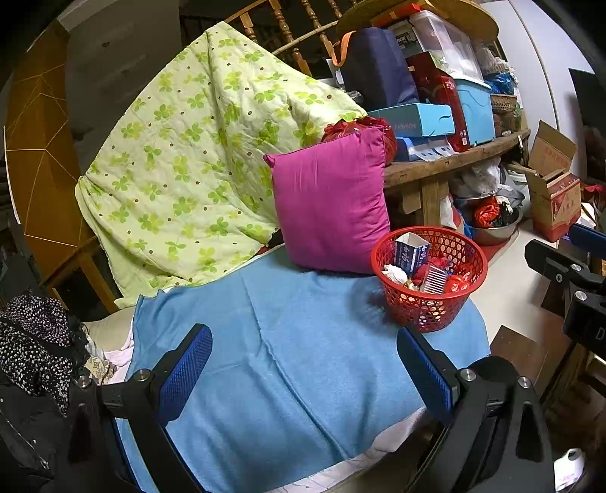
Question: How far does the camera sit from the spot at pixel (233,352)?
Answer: 51.5 centimeters

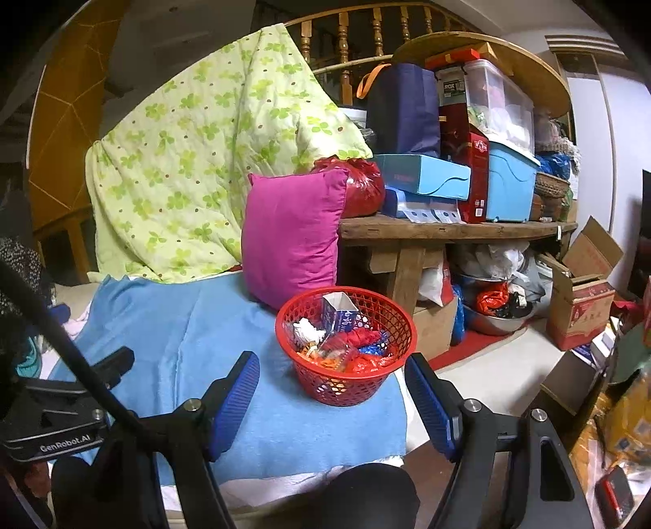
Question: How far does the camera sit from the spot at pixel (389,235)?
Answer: 60.3 centimeters

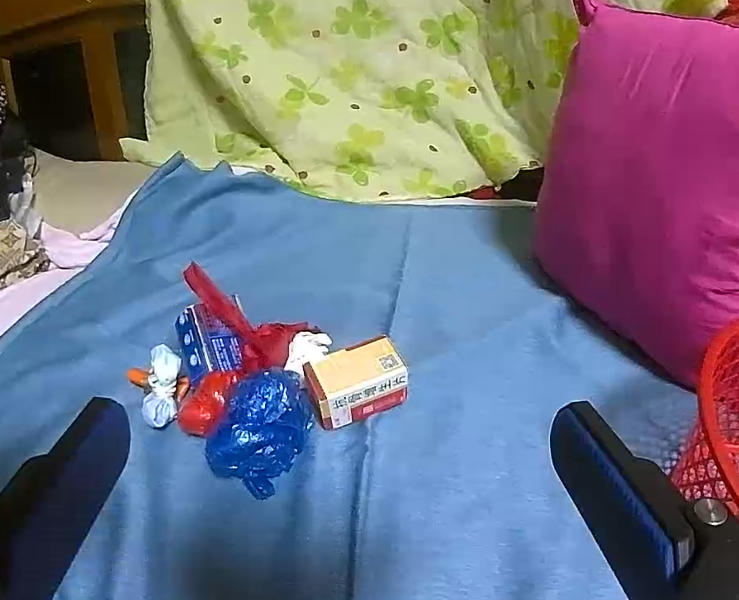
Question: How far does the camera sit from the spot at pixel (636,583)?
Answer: 7.2 centimeters

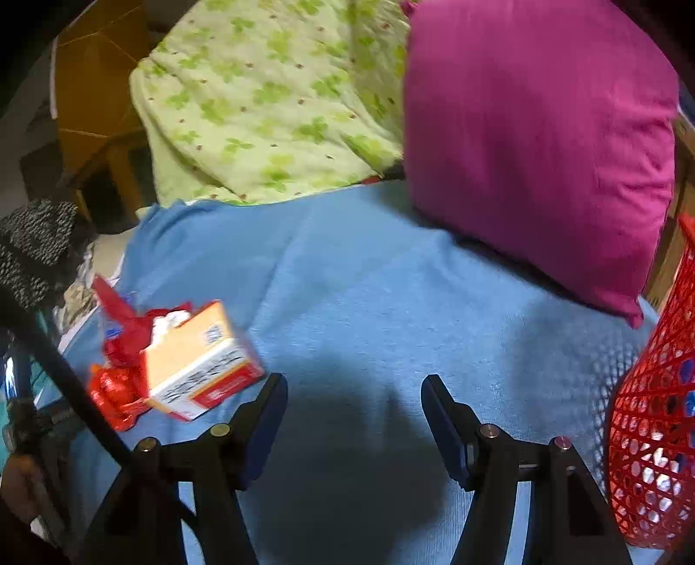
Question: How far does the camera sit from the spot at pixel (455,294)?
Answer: 23.4 centimeters

